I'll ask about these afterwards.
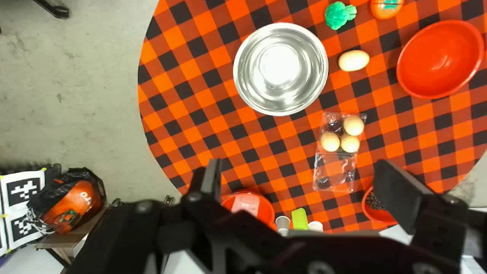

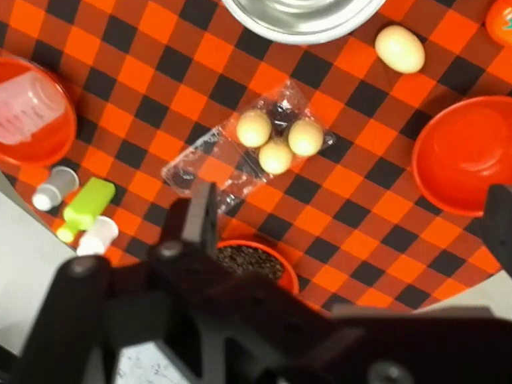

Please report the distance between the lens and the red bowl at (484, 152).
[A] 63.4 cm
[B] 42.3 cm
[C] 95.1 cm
A

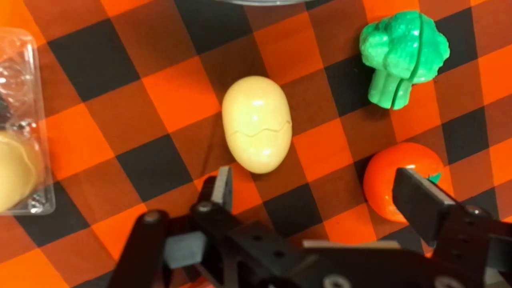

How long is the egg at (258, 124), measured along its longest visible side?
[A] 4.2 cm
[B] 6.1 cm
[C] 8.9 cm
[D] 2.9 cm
B

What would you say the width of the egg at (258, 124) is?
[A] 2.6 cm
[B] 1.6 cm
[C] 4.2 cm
C

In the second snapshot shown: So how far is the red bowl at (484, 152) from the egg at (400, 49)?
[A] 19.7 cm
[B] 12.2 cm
A

